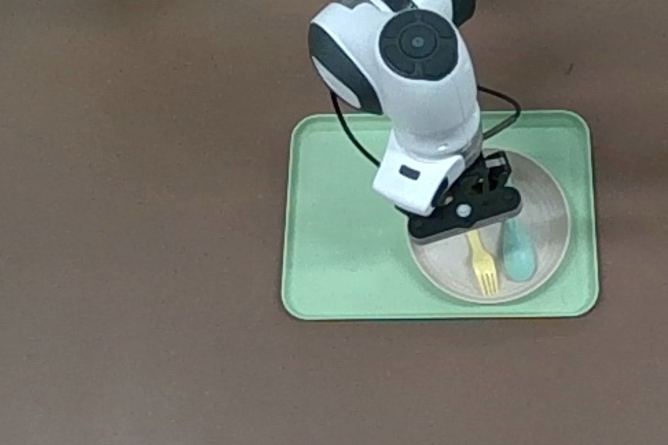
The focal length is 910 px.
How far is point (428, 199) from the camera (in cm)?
88.7
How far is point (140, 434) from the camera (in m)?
1.048
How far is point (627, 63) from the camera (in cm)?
120.5
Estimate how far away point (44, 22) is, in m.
1.243
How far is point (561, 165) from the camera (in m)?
1.151
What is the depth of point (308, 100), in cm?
119.3
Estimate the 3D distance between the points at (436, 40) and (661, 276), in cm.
48.0
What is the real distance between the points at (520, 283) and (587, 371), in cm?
12.9
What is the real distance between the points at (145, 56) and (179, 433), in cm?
50.5
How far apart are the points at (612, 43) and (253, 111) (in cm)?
48.6
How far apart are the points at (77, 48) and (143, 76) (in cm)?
10.3
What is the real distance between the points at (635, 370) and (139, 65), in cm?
75.9
